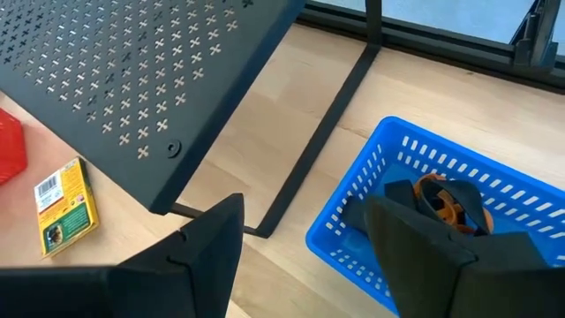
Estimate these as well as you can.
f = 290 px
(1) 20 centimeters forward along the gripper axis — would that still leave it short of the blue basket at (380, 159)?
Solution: No
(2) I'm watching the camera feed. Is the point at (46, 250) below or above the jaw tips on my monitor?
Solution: The point at (46, 250) appears below the jaw tips in the image.
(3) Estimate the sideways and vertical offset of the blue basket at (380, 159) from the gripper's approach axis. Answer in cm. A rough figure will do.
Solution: To center the blue basket at (380, 159) on the tool axis, the gripper moves 7 centimeters right and 3 centimeters down.
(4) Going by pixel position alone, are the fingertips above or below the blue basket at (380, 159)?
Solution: In the photo, the fingertips are below the blue basket at (380, 159).
